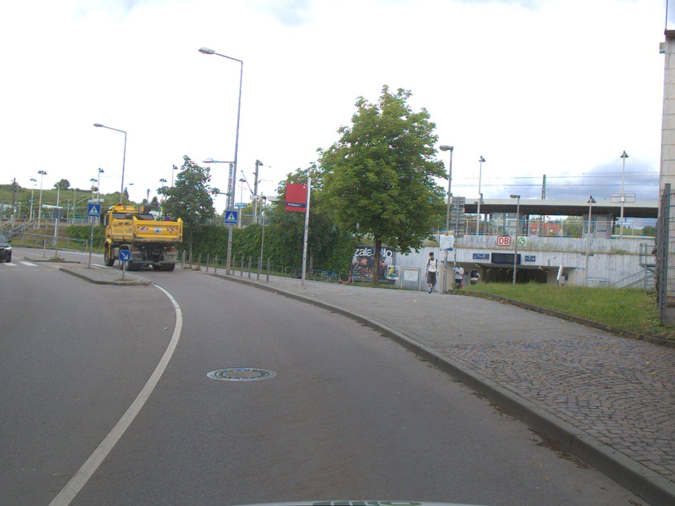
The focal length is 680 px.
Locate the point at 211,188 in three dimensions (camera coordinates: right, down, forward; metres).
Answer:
(-11.42, -5.58, 61.73)

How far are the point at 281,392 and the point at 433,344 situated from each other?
3.79 metres

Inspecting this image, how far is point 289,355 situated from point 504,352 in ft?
10.2

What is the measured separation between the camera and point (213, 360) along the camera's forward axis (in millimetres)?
9213

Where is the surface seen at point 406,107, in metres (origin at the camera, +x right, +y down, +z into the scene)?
(3.89, -7.88, 38.61)

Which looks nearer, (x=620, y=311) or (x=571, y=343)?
(x=571, y=343)

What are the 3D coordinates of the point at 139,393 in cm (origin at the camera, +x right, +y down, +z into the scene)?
(-209, 141, 718)

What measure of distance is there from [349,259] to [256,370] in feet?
156

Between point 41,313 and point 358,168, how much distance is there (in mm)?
23383

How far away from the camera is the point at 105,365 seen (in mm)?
8824

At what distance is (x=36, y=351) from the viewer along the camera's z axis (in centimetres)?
991

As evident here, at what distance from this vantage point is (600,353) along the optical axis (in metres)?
9.76

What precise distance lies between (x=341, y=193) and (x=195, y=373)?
28.0 meters

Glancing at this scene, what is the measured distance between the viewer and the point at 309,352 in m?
10.3

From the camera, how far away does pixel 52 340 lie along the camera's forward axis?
10.9 meters

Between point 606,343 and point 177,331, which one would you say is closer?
point 606,343

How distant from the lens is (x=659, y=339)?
1113 cm

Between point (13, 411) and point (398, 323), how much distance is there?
8.35 metres

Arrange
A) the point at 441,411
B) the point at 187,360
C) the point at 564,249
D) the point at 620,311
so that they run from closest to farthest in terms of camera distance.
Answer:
the point at 441,411
the point at 187,360
the point at 620,311
the point at 564,249

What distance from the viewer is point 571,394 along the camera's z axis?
6.94m

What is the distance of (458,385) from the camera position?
8.00 m

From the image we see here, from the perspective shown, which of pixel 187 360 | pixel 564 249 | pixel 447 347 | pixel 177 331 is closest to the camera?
pixel 187 360

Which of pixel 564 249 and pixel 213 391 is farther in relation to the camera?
pixel 564 249
